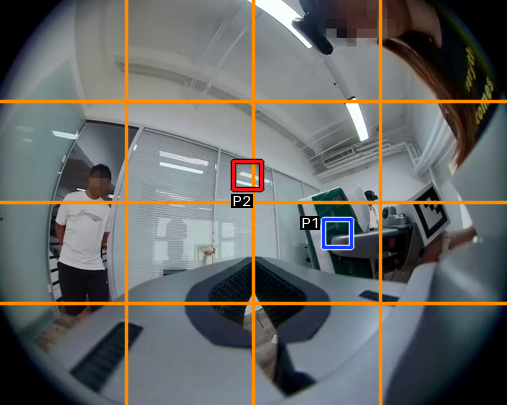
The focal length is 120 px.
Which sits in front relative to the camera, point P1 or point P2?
point P1
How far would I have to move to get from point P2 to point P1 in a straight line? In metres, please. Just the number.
1.75
